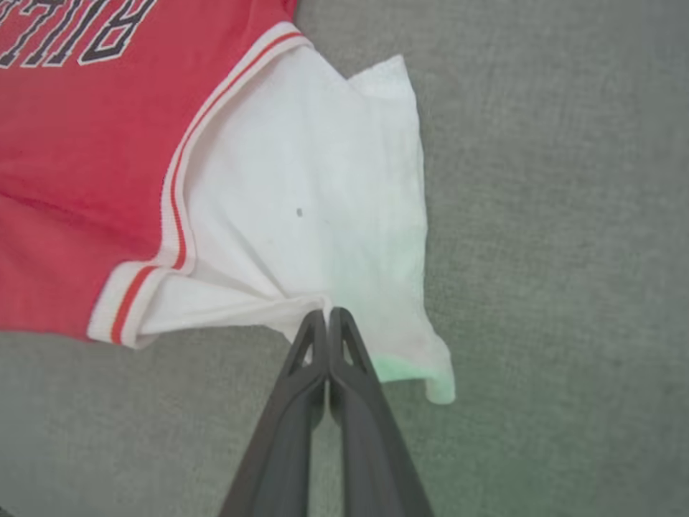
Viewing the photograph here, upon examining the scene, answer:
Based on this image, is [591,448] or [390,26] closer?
[591,448]

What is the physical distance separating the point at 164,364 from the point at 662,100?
265 millimetres

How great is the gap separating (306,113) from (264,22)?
2.38 inches

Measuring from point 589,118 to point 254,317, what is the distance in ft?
0.578

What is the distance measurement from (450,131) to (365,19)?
86 mm

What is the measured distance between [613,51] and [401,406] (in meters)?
0.199

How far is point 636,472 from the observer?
5.34 inches

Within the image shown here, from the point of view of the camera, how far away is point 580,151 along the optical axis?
16.5cm

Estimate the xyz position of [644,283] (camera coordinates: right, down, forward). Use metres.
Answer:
(0.121, 0.010, 0.149)

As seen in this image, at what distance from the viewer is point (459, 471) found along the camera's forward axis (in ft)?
0.469

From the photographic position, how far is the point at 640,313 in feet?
0.483

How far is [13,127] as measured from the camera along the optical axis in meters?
0.196

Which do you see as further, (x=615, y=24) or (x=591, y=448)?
(x=615, y=24)

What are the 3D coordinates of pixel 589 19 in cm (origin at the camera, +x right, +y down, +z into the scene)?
(12.6, -12.4, 18.6)

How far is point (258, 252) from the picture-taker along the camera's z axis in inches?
6.19

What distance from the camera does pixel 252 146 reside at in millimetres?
170

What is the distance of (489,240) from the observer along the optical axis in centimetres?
16.0

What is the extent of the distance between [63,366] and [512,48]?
283 millimetres

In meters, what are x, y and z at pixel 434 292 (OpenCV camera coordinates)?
(0.039, 0.015, 0.158)

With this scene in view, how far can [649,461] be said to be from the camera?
13.6 centimetres
